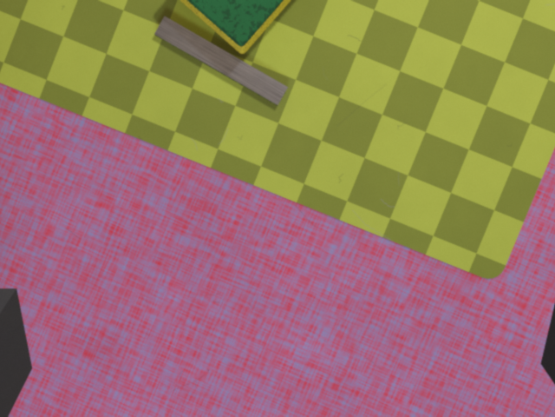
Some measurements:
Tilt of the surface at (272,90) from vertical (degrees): 90
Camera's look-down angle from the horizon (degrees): 88
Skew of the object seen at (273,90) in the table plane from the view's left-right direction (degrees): 30
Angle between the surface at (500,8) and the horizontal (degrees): 0
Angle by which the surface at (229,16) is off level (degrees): 0
